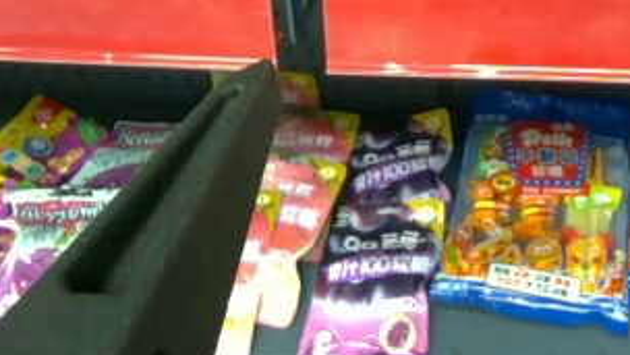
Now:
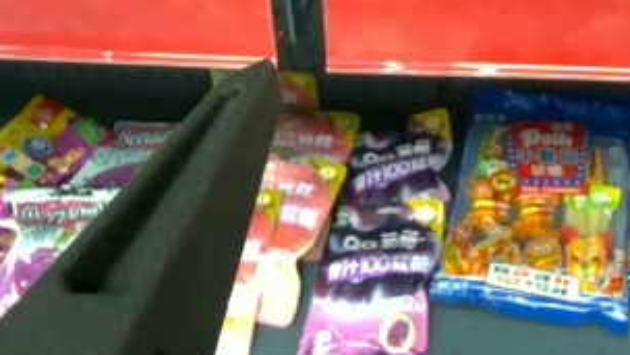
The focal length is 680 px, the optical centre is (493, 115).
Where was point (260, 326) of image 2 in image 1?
[259, 327]
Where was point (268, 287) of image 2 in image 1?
[268, 288]
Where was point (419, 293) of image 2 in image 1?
[420, 294]
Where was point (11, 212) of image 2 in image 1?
[11, 213]
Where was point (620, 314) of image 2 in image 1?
[620, 315]
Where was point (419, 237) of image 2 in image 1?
[420, 238]
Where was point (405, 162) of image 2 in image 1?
[405, 163]
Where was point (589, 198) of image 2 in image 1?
[590, 198]
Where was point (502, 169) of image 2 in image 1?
[502, 169]
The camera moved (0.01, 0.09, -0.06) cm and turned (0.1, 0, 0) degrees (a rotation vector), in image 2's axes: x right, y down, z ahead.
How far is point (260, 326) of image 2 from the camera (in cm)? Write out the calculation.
In image 1: (259, 327)
Lens distortion: small
With the camera's turn undone = (259, 327) rotated by (-0.1, 0, 0) degrees = (259, 328)
Parallax in y = 328 - 326 = 2 px, too small to triangulate
Depth ≈ 45.4 cm
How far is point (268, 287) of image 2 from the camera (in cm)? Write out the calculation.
In image 1: (268, 288)
Lens distortion: small
With the camera's turn undone = (268, 288) rotated by (-0.1, 0, 0) degrees = (268, 289)
Parallax in y = 289 - 287 = 2 px, too small to triangulate
Depth ≈ 46.3 cm
